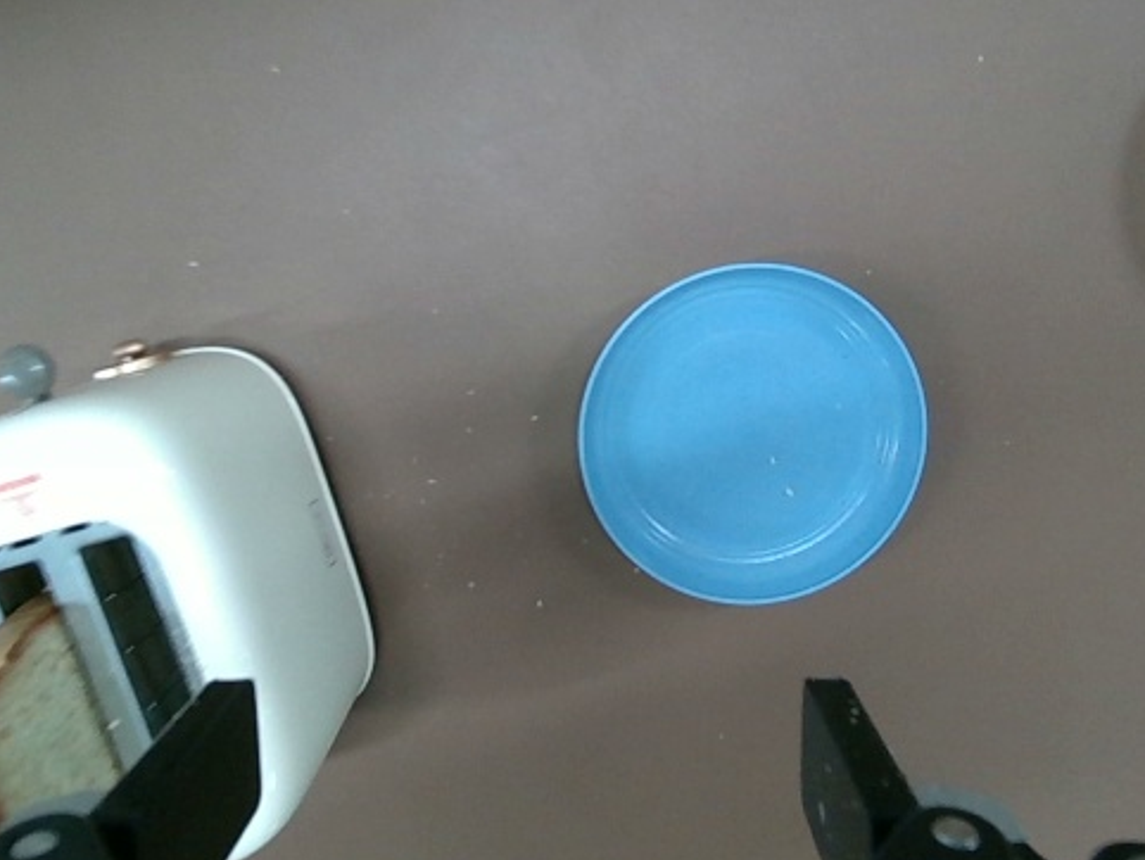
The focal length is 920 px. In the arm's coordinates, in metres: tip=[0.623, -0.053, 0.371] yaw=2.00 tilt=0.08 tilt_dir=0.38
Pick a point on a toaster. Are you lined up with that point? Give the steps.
Toaster: pixel (160, 500)
Going straight down, the gripper lands at: (577, 349)
Error right in the image ≈ -0.172 m
Error up in the image ≈ -0.033 m
Image right, in the arm's axes = (cos(yaw), sin(yaw)) = (cos(2.00), sin(2.00)) = (-0.416, 0.909)
Image up, in the arm's axes = (-sin(yaw), cos(yaw)) = (-0.909, -0.416)
Move = error right × image right + error up × image up = -0.172 × (-0.416, 0.909) + (-0.033) × (-0.909, -0.416) = (0.102, -0.143) m
Goal = tip + move = (0.623, -0.053) + (0.102, -0.143) = (0.725, -0.196) m
Distance to move = √(0.102² + (-0.143)²) = 0.176 m
Lined up (within 0.02 m)? 0.176 ≥ 0.02, so no
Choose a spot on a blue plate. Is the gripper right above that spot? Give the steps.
Blue plate: pixel (756, 412)
Going straight down, the gripper lands at: (577, 349)
Error right in the image ≈ 0.104 m
Error up in the image ≈ -0.038 m
Image right, in the arm's axes = (cos(yaw), sin(yaw)) = (cos(2.00), sin(2.00)) = (-0.416, 0.909)
Image up, in the arm's axes = (-sin(yaw), cos(yaw)) = (-0.909, -0.416)
Move = error right × image right + error up × image up = 0.104 × (-0.416, 0.909) + (-0.038) × (-0.909, -0.416) = (-0.009, 0.110) m
Goal = tip + move = (0.623, -0.053) + (-0.009, 0.110) = (0.614, 0.057) m
Distance to move = √((-0.009)² + 0.110²) = 0.110 m
Lined up (within 0.02 m)? 0.110 ≥ 0.02, so no
